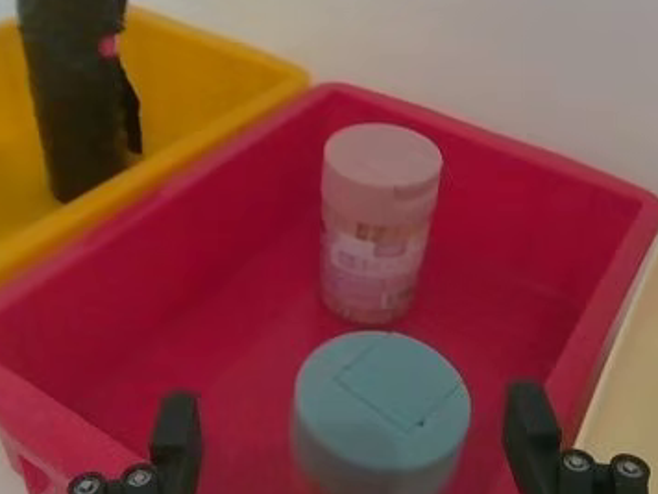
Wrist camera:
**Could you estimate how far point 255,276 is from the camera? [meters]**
0.356 meters.

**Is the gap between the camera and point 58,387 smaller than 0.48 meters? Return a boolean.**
True

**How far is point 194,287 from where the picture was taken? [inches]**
13.0 inches.

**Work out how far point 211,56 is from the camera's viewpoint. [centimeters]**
40.6 centimeters.

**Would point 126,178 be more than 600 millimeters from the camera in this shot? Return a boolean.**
False

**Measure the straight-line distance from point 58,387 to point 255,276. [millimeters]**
111 millimeters.

